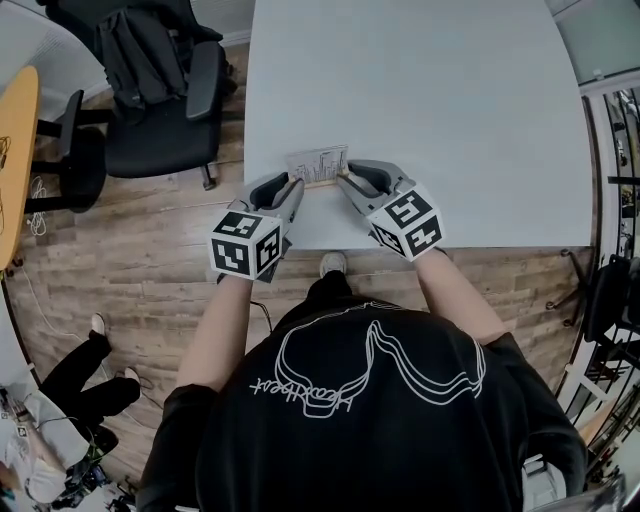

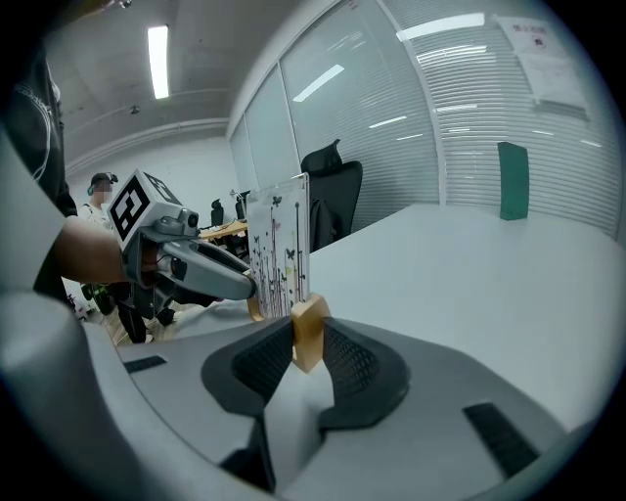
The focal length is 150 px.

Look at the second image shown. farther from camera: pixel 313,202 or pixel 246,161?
Pixel 246,161.
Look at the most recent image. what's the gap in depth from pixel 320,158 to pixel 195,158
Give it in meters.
Approx. 1.55m.
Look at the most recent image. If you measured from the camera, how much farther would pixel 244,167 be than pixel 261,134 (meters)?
Approx. 0.81m.
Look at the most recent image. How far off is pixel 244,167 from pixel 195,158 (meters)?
Approx. 1.30m.
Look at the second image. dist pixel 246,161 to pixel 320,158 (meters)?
Approx. 2.09m.
